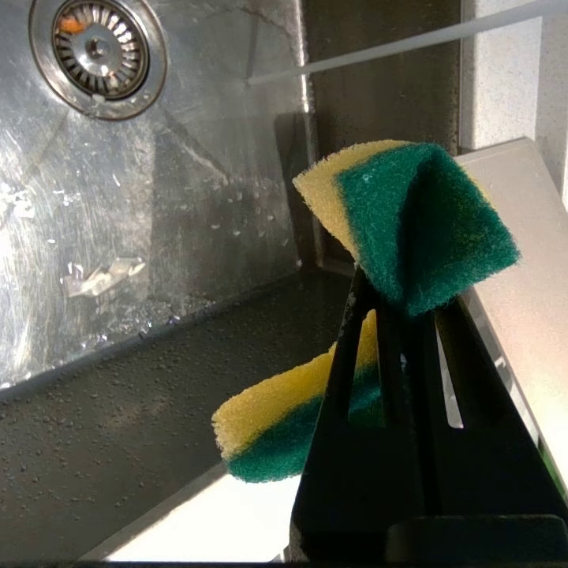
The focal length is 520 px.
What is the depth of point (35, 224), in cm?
42.6
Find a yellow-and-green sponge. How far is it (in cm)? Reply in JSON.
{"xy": [436, 259], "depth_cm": 10.7}
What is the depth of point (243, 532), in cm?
37.7
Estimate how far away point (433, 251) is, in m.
0.108
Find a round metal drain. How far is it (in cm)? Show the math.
Location: (96, 36)
Edges: (35, 59), (165, 59)
Size in pixels = 165 - 35 = 130 px
Real size: about 11.2 cm
Depth = focal length * real size / size in pixels = 520 * 11.2 / 130 = 44.8 cm
